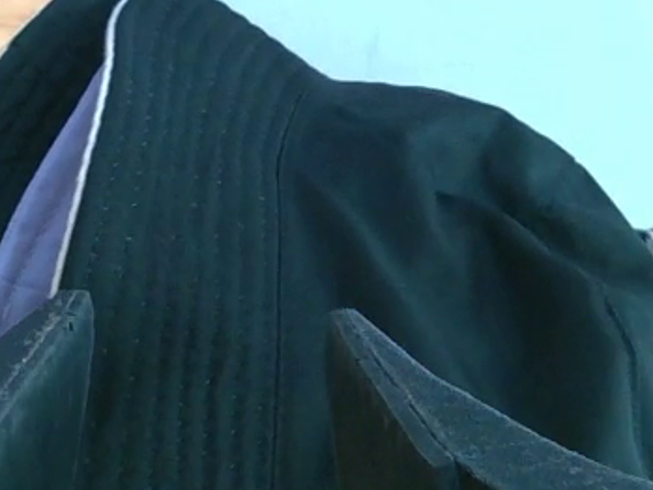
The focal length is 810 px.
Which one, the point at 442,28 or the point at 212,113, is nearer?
the point at 212,113

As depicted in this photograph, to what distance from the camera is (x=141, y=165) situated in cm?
16.9

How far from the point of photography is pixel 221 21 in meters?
0.214

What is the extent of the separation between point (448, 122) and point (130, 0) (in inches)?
3.73

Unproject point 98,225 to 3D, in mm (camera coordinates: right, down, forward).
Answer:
(-46, -4, 158)

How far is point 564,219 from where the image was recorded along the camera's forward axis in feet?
0.765

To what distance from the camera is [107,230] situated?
0.159 metres

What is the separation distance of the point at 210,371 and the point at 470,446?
0.086m

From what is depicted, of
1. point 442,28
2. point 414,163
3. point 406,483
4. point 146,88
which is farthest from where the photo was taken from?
point 442,28

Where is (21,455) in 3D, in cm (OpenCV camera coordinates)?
(-3.6, 2.5, 9.1)

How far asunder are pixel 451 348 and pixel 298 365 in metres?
0.044

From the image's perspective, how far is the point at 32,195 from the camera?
0.534ft

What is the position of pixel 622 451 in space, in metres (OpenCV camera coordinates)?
(0.069, 0.049, 0.204)

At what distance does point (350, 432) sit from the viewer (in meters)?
0.119

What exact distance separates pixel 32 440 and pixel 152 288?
66 millimetres

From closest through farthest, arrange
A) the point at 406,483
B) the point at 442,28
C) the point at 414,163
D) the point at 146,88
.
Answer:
1. the point at 406,483
2. the point at 146,88
3. the point at 414,163
4. the point at 442,28

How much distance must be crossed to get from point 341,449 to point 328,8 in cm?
72.6

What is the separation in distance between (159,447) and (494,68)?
2.278 ft

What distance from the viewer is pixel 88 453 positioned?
0.476 feet

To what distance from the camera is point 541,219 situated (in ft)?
0.761

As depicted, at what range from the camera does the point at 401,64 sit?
80.1 cm

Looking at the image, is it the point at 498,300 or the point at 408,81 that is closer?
the point at 498,300

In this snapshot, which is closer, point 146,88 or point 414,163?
point 146,88
